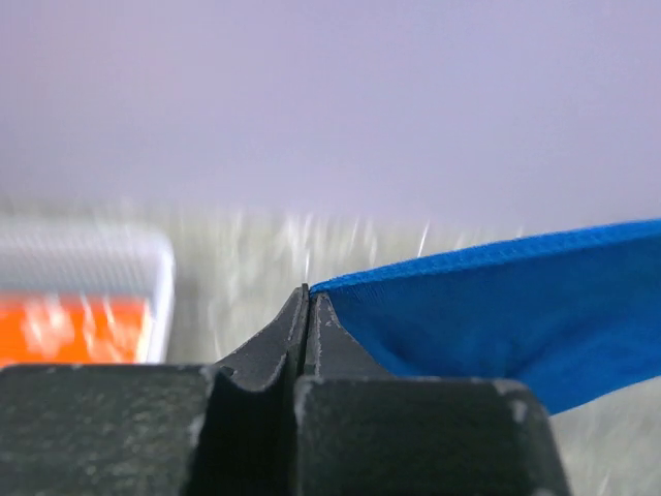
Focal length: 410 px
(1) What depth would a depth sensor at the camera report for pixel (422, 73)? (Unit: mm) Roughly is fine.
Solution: 398 mm.
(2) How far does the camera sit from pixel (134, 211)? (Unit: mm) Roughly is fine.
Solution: 586 mm.
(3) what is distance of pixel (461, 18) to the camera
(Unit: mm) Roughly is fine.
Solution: 347 mm.
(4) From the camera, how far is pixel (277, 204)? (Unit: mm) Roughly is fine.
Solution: 591 mm.
